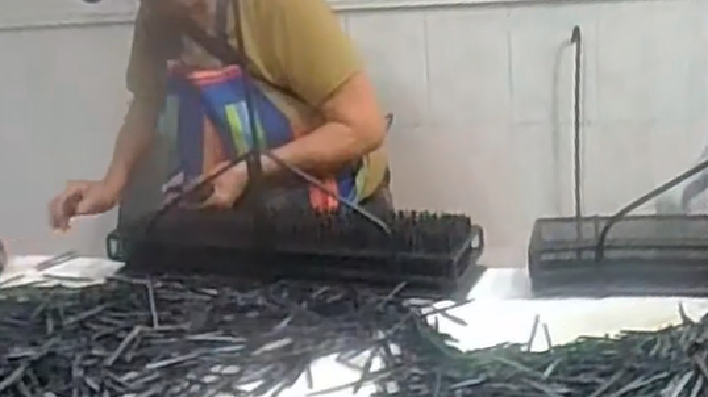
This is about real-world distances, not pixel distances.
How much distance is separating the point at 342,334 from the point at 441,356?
0.149m

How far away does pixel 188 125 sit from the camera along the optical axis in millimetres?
1654

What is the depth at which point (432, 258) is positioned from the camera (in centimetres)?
137.7

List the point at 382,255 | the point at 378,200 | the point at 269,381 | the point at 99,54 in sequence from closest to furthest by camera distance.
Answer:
the point at 269,381 < the point at 382,255 < the point at 378,200 < the point at 99,54

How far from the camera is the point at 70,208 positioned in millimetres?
1659

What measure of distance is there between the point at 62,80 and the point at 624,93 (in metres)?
1.567

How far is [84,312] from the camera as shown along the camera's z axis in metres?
1.373

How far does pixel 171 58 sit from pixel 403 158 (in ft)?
2.384

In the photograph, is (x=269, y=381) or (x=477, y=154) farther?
(x=477, y=154)

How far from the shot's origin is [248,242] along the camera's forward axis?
4.842 ft

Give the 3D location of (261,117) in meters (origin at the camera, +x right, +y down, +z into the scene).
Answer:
(-0.152, -0.132, 1.589)

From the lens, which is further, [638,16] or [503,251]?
[503,251]

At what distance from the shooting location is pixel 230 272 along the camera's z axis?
56.76 inches

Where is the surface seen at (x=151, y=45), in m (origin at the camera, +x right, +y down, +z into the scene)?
(-0.338, -0.257, 1.636)

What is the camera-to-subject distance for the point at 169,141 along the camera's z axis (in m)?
1.676

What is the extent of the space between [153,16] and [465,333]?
76.6 centimetres

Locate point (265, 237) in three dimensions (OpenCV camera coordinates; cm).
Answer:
(-13.6, 6.0, 148.1)

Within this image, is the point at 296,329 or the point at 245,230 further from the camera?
the point at 245,230

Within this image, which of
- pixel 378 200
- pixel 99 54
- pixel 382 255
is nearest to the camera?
pixel 382 255

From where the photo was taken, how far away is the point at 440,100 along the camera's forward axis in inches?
83.74

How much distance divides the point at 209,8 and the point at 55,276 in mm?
503

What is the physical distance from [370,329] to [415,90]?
3.180 ft

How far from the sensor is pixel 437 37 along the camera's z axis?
208.0 cm
